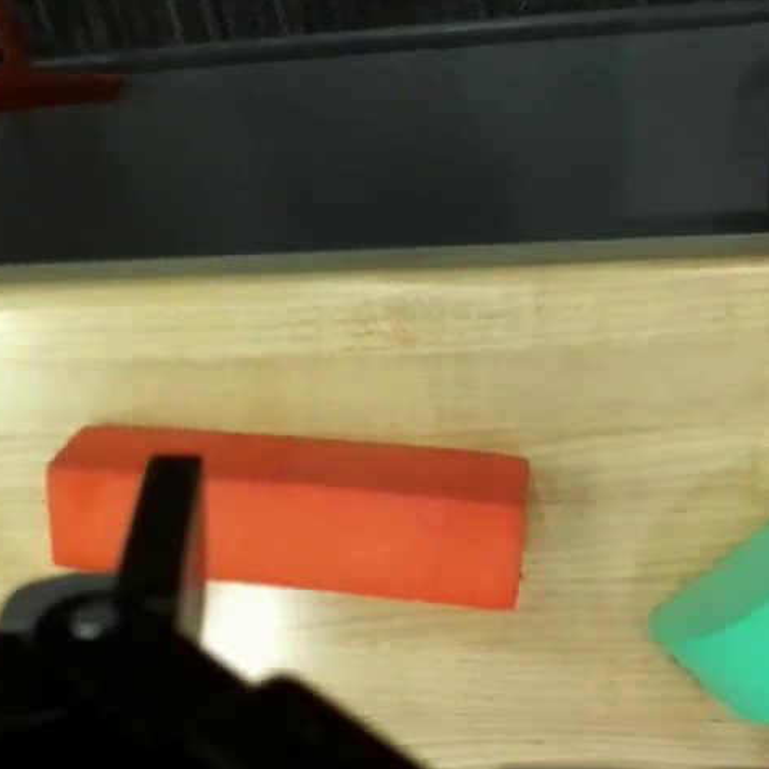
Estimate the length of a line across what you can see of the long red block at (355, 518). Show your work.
True size ~ 15.0 cm
Edge pixels: (47, 490), (524, 534)
Size in pixels = sqrt((524 - 47)**2 + (534 - 490)**2) = 479 px
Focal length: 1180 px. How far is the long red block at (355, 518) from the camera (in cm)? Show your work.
Depth = focal length * true size / size in pixels = 1180 * 15.0 / 479 = 37.0 cm
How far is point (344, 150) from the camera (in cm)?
141.0
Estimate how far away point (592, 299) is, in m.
0.362
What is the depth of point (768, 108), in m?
1.291
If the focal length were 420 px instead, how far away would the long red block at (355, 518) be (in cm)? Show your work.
Depth = focal length * true size / size in pixels = 420 * 15.0 / 479 = 13.2 cm
